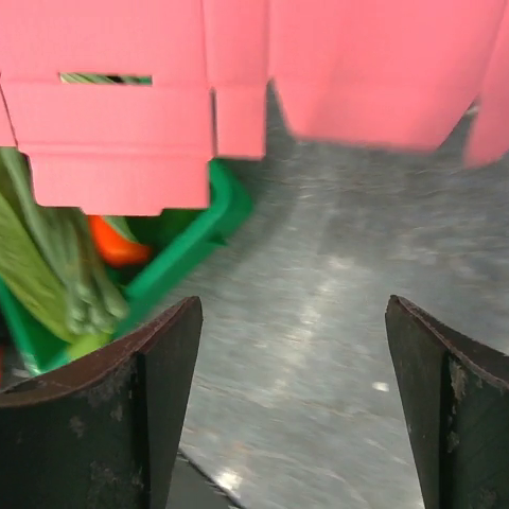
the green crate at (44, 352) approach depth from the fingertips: 8 centimeters.
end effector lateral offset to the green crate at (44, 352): Left: 22 centimeters.
